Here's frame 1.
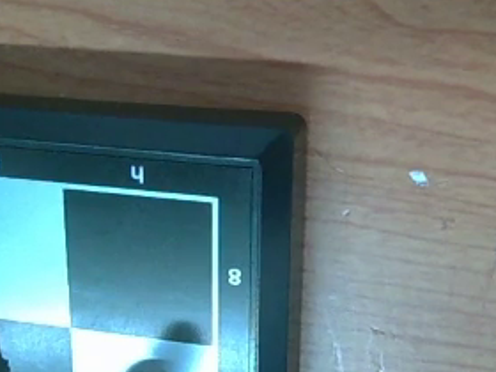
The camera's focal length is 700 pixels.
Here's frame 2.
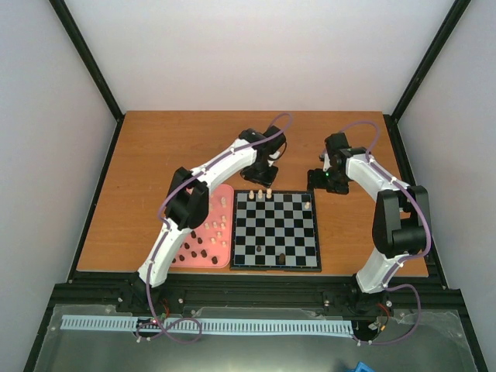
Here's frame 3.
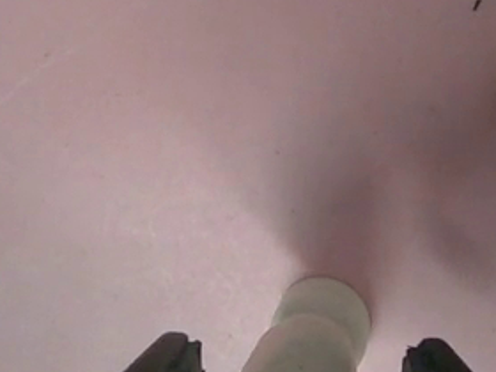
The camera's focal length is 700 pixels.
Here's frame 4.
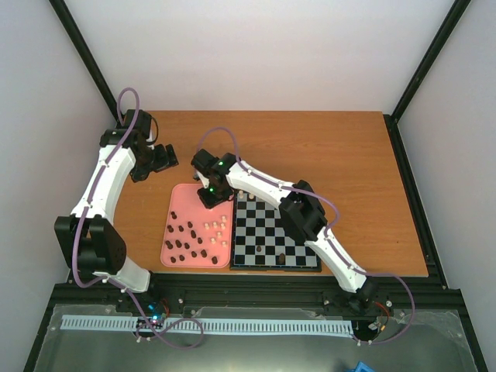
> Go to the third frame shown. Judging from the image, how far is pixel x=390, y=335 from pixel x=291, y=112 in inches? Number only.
1.6
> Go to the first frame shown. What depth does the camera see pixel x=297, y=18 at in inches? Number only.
5.4
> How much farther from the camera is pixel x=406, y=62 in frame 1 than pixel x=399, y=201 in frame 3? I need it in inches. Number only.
1.0
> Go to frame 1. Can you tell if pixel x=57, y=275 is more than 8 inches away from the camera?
no
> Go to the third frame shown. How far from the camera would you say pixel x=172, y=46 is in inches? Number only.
4.5
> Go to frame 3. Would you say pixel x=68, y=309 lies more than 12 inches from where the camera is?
no
